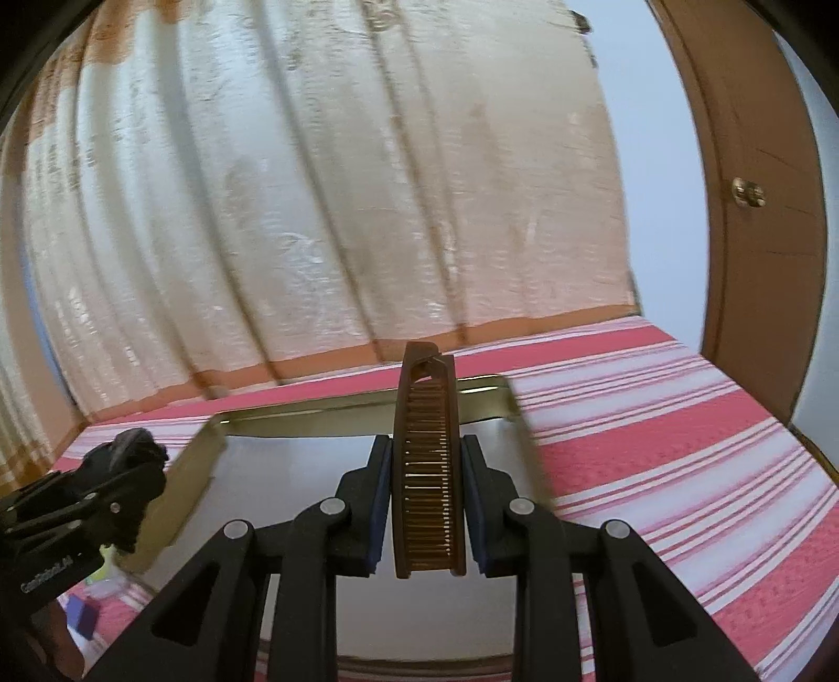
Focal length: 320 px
Let's figure out how wide the brown toothed hair comb clip is. Measure in cm. It's about 2.4 cm across.
I'd like the distance from the camera to the brown toothed hair comb clip. Measure in cm. The brown toothed hair comb clip sits about 10.7 cm away.
